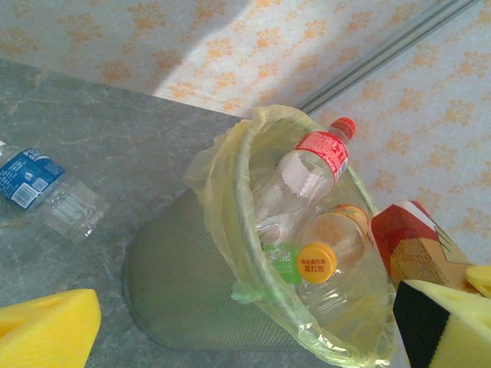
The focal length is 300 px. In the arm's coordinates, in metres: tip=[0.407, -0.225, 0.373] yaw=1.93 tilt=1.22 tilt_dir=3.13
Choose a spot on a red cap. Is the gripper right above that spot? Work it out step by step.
Red cap: at (344, 126)
Spot straight below the gripper: (3, 364)
Error right in the picture ≈ 0.218 m
Error up in the picture ≈ 0.258 m
Picture right, in the arm's axes = (cos(yaw), sin(yaw)) = (cos(1.93), sin(1.93)) = (-0.352, 0.936)
Picture up, in the arm's axes = (-sin(yaw), cos(yaw)) = (-0.936, -0.352)
Move = error right × picture right + error up × picture up = 0.218 × (-0.352, 0.936) + 0.258 × (-0.936, -0.352) = (-0.318, 0.113) m
New position = tip + move = (0.407, -0.225) + (-0.318, 0.113) = (0.089, -0.112) m
Distance to move = √((-0.318)² + 0.113²) = 0.337 m
Lined up (within 0.02 m)? 0.337 ≥ 0.02, so no
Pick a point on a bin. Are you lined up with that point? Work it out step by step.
Bin: at (192, 284)
Spot straight below the gripper: (3, 364)
Error right in the picture ≈ 0.104 m
Error up in the picture ≈ 0.064 m
Picture right, in the arm's axes = (cos(yaw), sin(yaw)) = (cos(1.93), sin(1.93)) = (-0.352, 0.936)
Picture up, in the arm's axes = (-sin(yaw), cos(yaw)) = (-0.936, -0.352)
Move = error right × picture right + error up × picture up = 0.104 × (-0.352, 0.936) + 0.064 × (-0.936, -0.352) = (-0.097, 0.075) m
New position = tip + move = (0.407, -0.225) + (-0.097, 0.075) = (0.310, -0.150) m
Distance to move = √((-0.097)² + 0.075²) = 0.123 m
Lined up (within 0.02 m)? 0.123 ≥ 0.02, so no
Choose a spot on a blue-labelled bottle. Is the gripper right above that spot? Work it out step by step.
Blue-labelled bottle: at (31, 179)
Spot straight below the gripper: (3, 364)
Error right in the picture ≈ -0.054 m (measured in the arm's xy plane; from this camera angle, the point appears right of the landing spot)
Error up in the picture ≈ 0.174 m
Picture right, in the arm's axes = (cos(yaw), sin(yaw)) = (cos(1.93), sin(1.93)) = (-0.352, 0.936)
Picture up, in the arm's axes = (-sin(yaw), cos(yaw)) = (-0.936, -0.352)
Move = error right × picture right + error up × picture up = -0.054 × (-0.352, 0.936) + 0.174 × (-0.936, -0.352) = (-0.144, -0.112) m
New position = tip + move = (0.407, -0.225) + (-0.144, -0.112) = (0.263, -0.337) m
Distance to move = √((-0.144)² + (-0.112)²) = 0.182 m
Lined up (within 0.02 m)? 0.182 ≥ 0.02, so no
